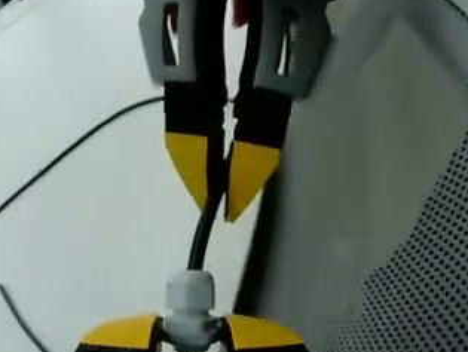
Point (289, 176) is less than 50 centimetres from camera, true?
Yes.
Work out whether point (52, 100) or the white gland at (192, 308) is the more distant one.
point (52, 100)
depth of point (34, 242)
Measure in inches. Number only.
12.7
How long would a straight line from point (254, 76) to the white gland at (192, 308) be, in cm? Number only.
8.8
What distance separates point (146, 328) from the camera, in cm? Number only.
9.1
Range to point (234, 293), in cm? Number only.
27.7
